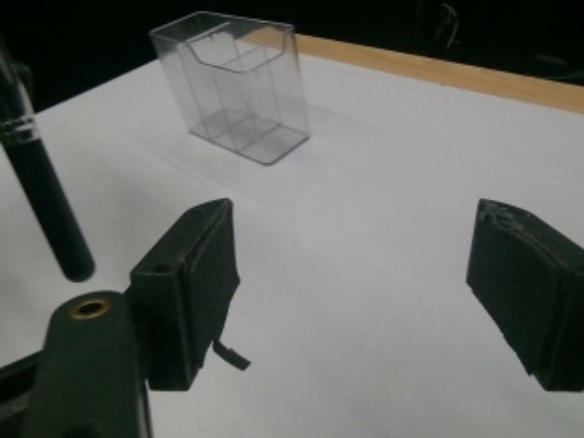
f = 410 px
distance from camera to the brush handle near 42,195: 20.8 cm.
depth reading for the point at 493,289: 8.8 cm.
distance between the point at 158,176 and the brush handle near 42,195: 16.9 cm.
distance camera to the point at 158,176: 37.5 cm.
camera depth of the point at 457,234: 26.4 cm.
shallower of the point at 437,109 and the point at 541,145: The point at 541,145.
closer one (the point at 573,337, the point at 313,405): The point at 573,337.
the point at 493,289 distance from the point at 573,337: 2.2 cm.
